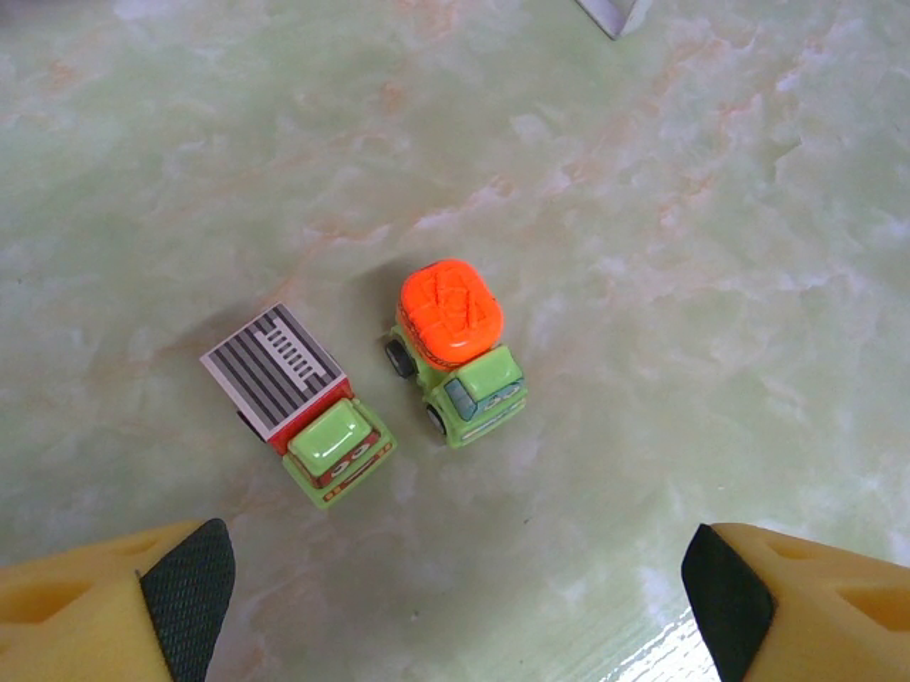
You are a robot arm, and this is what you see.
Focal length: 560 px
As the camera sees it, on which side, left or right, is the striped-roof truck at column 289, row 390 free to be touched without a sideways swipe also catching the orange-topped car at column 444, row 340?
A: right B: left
B
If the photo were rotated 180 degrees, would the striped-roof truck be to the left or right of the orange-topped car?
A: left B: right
B
